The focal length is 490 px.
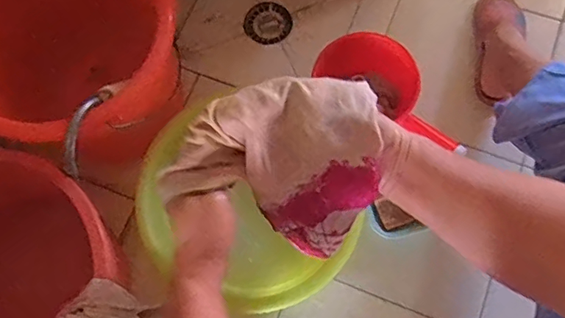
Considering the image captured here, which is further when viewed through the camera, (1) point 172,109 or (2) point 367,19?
(2) point 367,19

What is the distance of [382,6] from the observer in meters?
0.961

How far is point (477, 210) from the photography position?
14.93 inches

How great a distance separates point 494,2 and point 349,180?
62.9 centimetres

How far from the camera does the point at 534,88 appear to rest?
2.276 feet

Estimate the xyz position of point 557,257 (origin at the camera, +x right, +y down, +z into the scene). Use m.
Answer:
(0.196, 0.070, 0.351)

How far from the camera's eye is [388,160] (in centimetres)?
41.4

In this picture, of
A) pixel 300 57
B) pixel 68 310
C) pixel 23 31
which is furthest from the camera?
pixel 300 57

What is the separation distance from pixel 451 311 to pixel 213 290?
1.771 ft

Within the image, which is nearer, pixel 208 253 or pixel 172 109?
pixel 208 253

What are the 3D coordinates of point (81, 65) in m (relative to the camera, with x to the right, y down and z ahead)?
(-0.347, -0.162, 0.849)

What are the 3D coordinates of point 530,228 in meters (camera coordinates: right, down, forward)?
(0.180, 0.050, 0.358)

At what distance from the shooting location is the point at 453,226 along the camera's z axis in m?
0.393

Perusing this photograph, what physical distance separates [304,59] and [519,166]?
42.4 centimetres

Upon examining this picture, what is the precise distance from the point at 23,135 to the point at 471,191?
52.9 cm

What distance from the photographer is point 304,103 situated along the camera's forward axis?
0.389 m

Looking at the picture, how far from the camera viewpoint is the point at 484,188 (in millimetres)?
378

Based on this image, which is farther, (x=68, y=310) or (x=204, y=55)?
(x=204, y=55)

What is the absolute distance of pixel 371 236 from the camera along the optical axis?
0.804 m

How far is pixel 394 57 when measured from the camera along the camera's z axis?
2.739 feet

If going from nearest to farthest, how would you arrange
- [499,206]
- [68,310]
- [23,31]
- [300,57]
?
1. [499,206]
2. [68,310]
3. [23,31]
4. [300,57]

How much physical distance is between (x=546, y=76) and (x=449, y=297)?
14.27 inches

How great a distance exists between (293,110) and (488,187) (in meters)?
0.161
